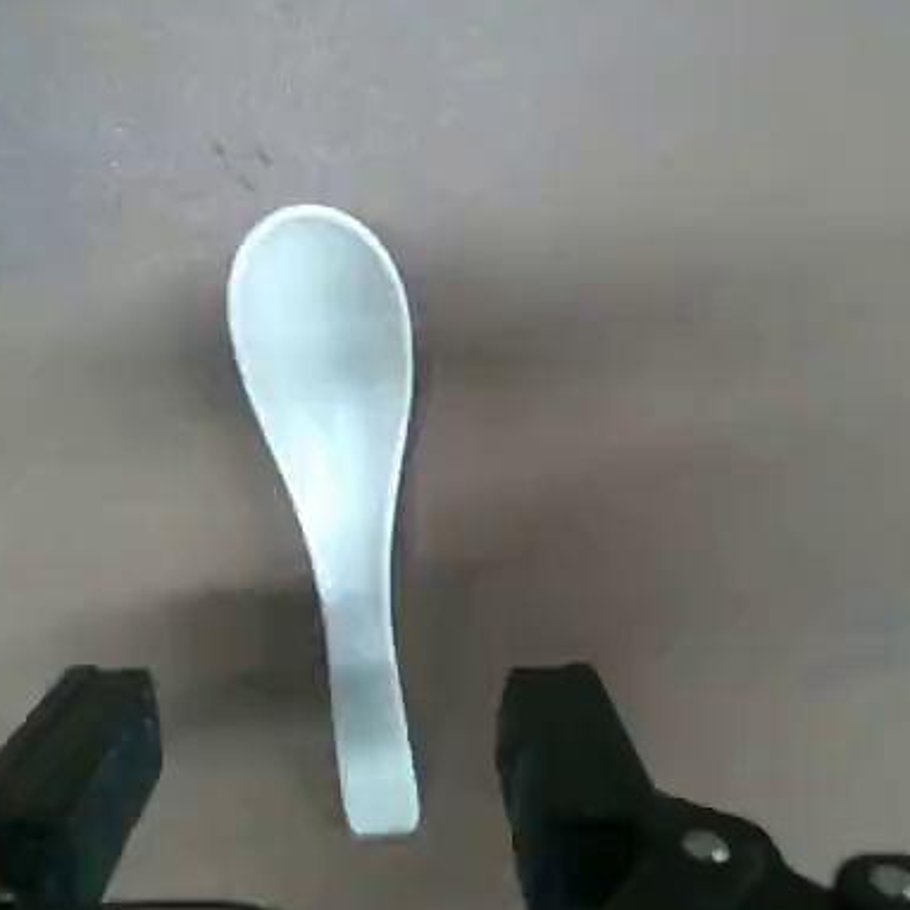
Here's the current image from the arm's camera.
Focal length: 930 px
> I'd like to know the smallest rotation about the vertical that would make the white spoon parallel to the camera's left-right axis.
85 degrees
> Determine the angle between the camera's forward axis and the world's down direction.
15 degrees
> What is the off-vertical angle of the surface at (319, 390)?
88 degrees
